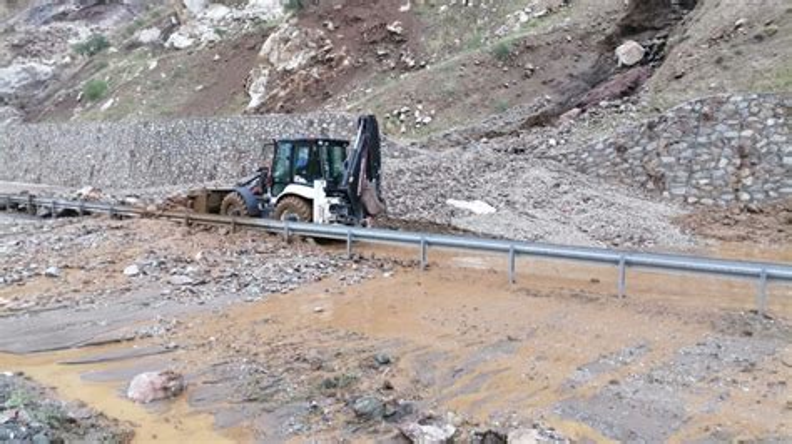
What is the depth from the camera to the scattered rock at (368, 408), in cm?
593.8
